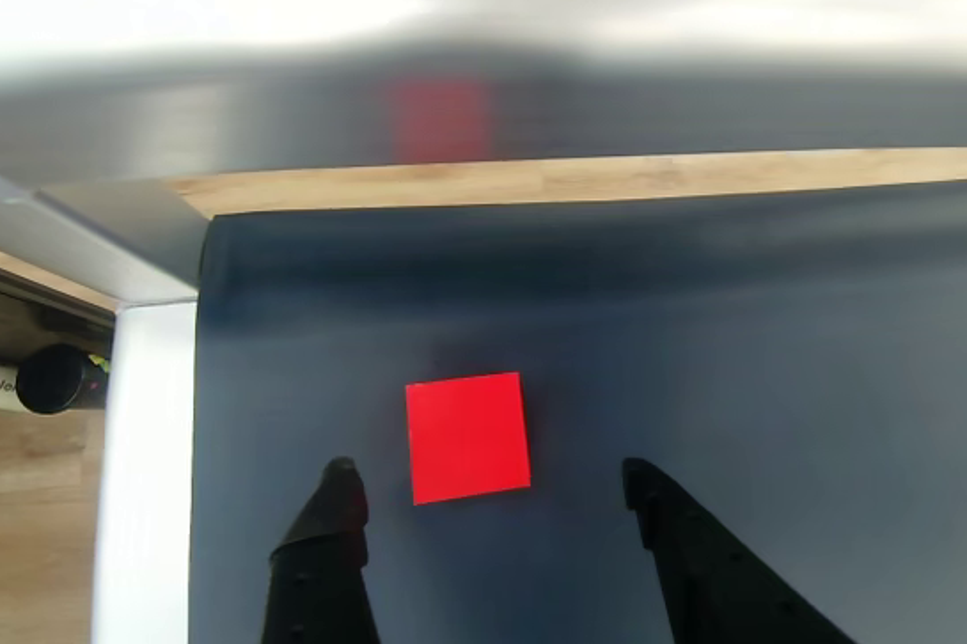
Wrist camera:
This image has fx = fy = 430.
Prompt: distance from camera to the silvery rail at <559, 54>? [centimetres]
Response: 7.4 centimetres

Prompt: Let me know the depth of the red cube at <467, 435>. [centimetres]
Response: 11.3 centimetres

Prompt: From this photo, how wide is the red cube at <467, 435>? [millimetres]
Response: 30 millimetres

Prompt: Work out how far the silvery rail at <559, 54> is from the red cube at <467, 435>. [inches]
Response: 3.4 inches

